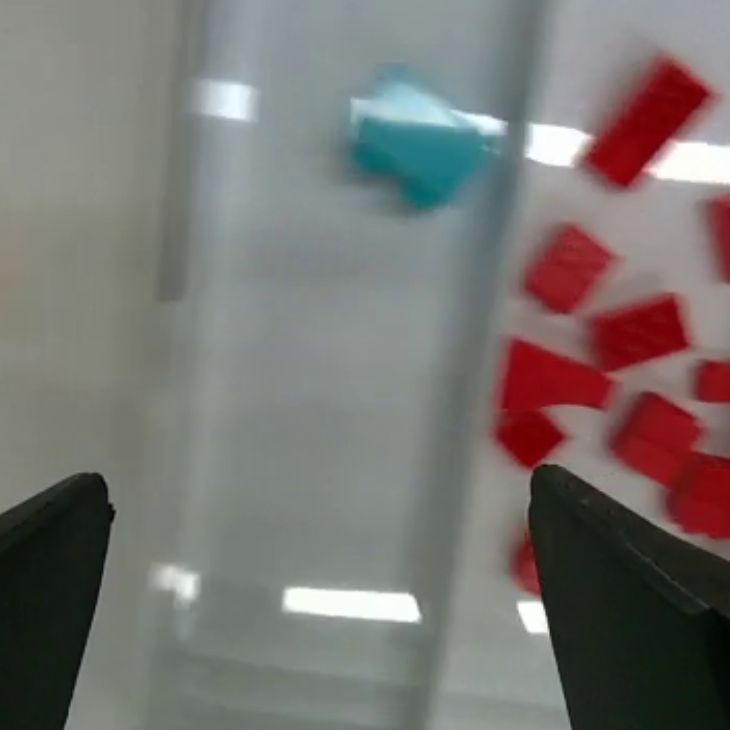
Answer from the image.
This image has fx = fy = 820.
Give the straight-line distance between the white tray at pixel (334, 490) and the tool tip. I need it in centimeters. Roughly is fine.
About 10 centimeters from the white tray at pixel (334, 490).
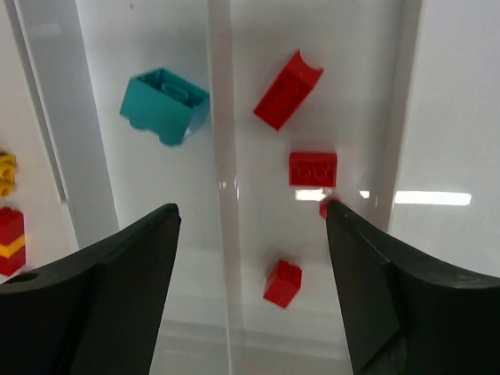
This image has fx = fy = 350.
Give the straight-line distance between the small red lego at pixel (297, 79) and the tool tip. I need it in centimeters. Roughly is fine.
About 6 centimeters from the small red lego at pixel (297, 79).
